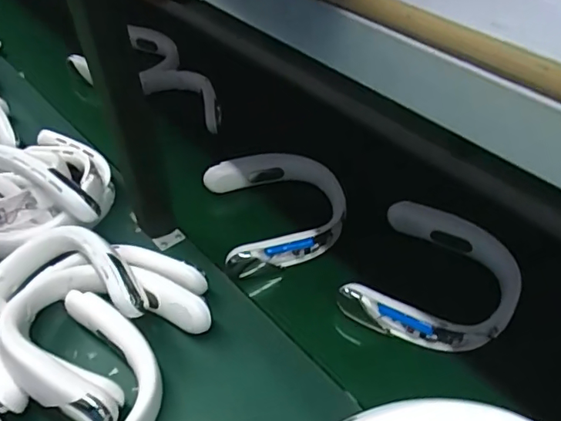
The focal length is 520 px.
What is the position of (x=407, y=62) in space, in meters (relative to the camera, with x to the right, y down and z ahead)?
(0.071, -0.083, 0.290)

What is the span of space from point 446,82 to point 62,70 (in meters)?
1.07

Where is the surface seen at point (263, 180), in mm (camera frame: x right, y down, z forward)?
(-29, -49, 864)

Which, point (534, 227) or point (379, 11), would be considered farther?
point (534, 227)

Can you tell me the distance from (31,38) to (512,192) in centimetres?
106.6

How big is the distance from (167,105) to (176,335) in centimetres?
54.9

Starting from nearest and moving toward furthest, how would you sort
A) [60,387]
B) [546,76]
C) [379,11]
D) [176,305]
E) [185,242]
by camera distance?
[546,76] → [379,11] → [60,387] → [176,305] → [185,242]

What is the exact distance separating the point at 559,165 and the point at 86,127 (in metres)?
1.11

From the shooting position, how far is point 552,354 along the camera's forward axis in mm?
845

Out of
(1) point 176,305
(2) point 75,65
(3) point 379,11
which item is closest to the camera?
(3) point 379,11

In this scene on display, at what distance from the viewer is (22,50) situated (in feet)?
3.90

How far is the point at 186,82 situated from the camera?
1.06 metres

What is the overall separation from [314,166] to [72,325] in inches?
16.83

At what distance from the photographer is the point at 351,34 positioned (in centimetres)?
30.5

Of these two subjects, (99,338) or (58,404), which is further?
(99,338)

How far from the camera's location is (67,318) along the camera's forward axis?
2.186ft

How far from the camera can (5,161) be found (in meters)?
0.69

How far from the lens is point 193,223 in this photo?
87.6 cm

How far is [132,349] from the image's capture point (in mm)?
608

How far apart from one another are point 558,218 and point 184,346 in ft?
1.90

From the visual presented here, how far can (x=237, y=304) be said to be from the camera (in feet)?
2.29

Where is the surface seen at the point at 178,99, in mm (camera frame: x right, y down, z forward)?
(-209, -226, 1066)

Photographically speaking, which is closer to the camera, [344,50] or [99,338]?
[344,50]
